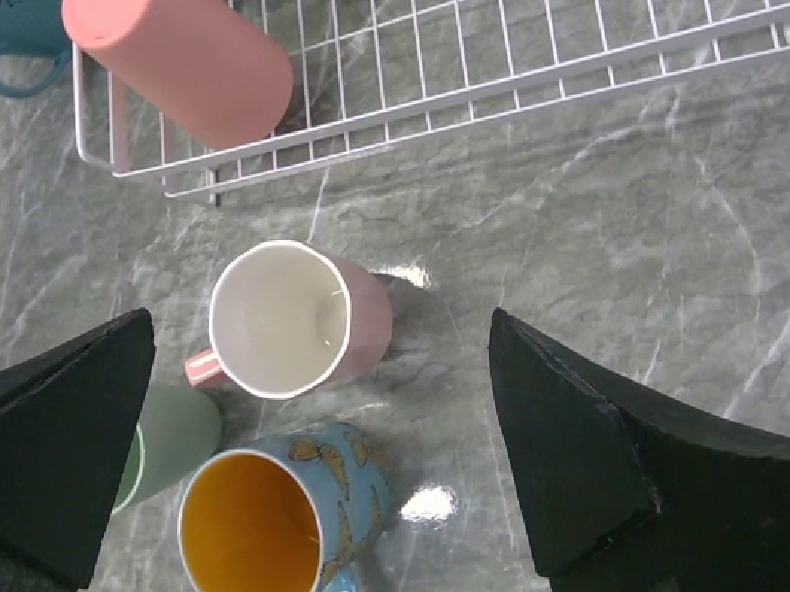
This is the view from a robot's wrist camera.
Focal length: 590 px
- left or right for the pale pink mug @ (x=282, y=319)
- left
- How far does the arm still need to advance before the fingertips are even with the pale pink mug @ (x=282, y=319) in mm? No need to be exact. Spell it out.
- one hundred twenty-five millimetres
